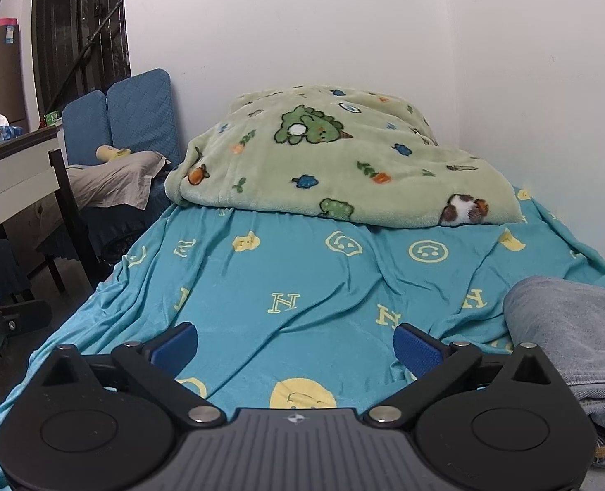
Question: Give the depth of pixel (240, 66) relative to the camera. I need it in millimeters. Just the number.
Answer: 1113

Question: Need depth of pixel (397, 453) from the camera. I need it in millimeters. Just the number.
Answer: 44

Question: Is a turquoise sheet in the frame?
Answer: Yes

